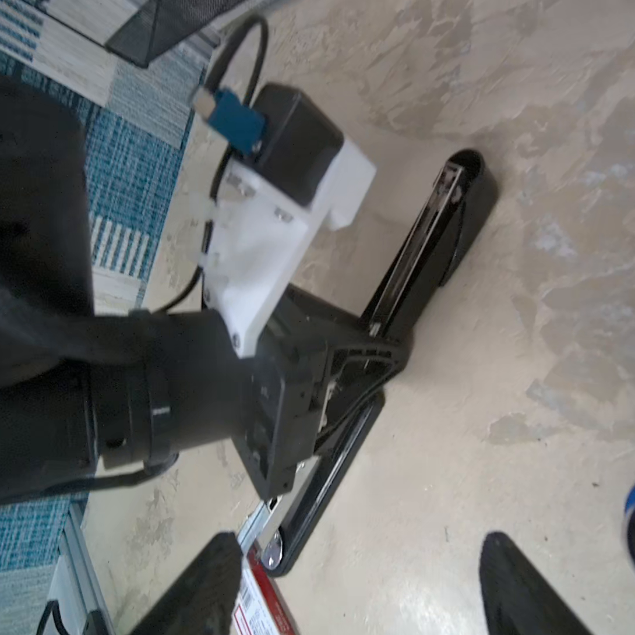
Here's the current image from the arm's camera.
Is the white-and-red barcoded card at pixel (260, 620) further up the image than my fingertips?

No.

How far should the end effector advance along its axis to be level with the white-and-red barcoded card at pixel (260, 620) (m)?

Approximately 0.099 meters.

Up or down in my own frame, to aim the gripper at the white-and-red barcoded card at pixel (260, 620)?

Down.

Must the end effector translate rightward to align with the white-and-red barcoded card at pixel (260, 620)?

No.

